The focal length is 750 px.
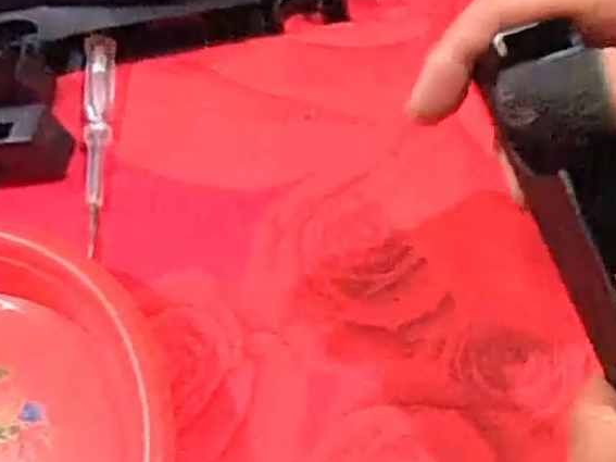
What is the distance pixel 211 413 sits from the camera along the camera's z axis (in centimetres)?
30.5

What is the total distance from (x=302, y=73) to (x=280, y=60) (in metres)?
0.016

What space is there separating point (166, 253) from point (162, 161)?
5.3 cm

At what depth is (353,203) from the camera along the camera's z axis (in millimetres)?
346

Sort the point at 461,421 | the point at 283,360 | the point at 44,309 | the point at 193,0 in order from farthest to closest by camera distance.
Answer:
the point at 193,0
the point at 44,309
the point at 283,360
the point at 461,421

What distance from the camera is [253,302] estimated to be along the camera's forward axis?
0.330 meters

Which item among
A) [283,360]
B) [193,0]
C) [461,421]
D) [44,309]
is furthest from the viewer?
[193,0]

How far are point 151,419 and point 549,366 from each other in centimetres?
15.0

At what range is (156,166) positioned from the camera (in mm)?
385

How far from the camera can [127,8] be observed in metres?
0.422

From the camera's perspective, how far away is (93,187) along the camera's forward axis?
0.388 m

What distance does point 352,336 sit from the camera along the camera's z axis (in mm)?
307

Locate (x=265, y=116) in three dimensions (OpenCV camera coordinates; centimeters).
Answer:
(-1.8, -5.7, 38.8)

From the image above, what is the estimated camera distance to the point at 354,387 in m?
0.295

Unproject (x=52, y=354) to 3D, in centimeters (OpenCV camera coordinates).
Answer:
(-9.6, 4.8, 34.0)

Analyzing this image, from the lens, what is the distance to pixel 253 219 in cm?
35.7

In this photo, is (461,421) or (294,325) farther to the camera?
(294,325)

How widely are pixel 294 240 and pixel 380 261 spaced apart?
41 mm

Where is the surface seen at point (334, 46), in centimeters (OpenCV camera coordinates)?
(1.5, -9.8, 40.3)

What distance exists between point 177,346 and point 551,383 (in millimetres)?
149

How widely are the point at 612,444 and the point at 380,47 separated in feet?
0.851

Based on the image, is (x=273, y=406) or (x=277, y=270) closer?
(x=273, y=406)

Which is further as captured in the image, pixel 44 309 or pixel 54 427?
pixel 44 309
